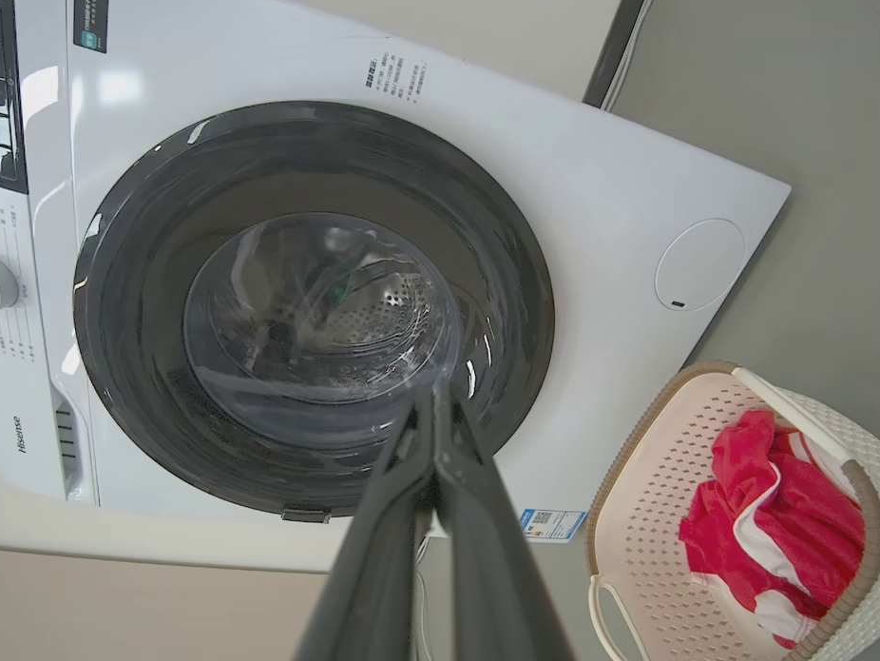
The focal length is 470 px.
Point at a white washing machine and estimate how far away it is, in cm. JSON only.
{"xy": [289, 220], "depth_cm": 47.2}
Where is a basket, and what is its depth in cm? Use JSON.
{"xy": [690, 624], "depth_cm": 49.7}
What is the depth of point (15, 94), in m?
0.408
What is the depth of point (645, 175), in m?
0.477
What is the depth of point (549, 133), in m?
0.447
